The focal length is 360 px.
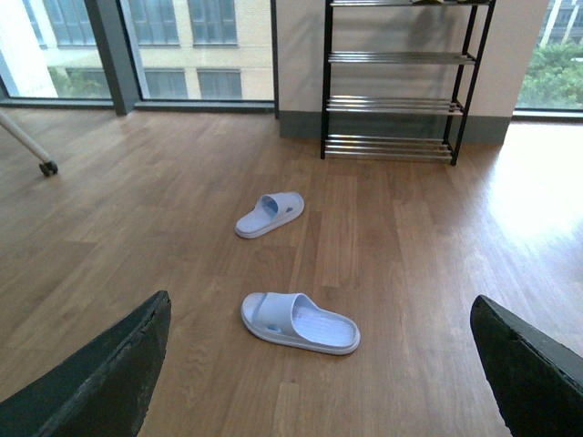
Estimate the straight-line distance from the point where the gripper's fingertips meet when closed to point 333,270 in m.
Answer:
0.79

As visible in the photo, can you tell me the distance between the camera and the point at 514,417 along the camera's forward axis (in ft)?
0.26

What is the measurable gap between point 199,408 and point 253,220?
0.54 meters

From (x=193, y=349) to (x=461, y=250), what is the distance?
69.9cm

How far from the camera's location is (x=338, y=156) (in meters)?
1.47

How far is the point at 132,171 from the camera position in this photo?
1398 millimetres

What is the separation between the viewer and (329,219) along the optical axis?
42.31 inches

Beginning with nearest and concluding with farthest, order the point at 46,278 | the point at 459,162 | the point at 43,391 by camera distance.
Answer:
the point at 43,391 → the point at 46,278 → the point at 459,162

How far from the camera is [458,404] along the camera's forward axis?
1.956 ft

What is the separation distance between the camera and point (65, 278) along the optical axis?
34.43 inches

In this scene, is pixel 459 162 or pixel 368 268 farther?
pixel 459 162

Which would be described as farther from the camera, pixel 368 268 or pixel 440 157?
pixel 440 157

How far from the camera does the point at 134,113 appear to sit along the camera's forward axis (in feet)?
6.71

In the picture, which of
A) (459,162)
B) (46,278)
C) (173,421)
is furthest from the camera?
(459,162)

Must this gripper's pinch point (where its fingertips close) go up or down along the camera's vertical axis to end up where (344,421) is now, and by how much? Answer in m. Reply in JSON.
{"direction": "down", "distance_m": 0.296}

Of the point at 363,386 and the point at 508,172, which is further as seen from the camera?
the point at 508,172

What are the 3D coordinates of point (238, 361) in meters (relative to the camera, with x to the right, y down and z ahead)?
(-0.100, 0.259, 0.674)

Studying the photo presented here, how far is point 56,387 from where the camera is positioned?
0.06m

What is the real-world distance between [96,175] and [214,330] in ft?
3.14

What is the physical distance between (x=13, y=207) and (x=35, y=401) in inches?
56.36

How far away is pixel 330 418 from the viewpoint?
58.3 cm

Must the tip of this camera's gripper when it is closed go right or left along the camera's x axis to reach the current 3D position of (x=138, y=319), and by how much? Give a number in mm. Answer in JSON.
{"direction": "left", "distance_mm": 43}

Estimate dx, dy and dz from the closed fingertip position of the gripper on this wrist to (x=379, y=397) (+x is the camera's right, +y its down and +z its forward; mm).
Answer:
(140, 273, 510)

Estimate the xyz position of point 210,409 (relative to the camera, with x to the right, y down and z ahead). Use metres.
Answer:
(-0.135, 0.311, 0.601)

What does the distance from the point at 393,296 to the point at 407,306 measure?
0.123ft

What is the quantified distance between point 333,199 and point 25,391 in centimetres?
113.1

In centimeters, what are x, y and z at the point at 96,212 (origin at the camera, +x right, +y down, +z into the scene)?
(-61.9, -3.3, 114.1)
